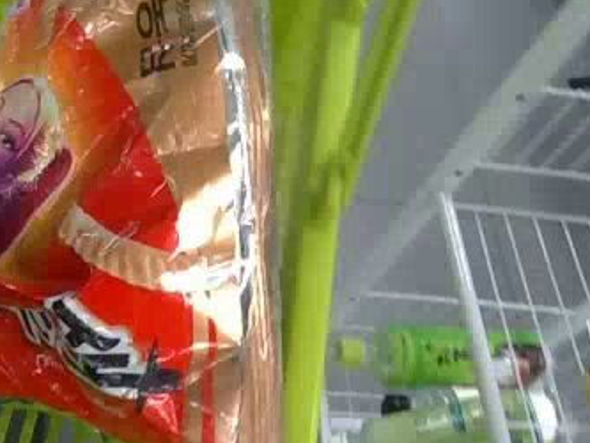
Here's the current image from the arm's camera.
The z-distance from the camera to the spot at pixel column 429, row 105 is 168.1 cm.
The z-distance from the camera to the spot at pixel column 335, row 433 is 76.5 cm.
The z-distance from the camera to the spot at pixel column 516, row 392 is 69.7 cm.
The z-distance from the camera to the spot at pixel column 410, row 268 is 141.1 cm.
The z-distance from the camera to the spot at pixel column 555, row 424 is 70.9 cm.
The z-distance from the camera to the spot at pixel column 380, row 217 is 146.9 cm.
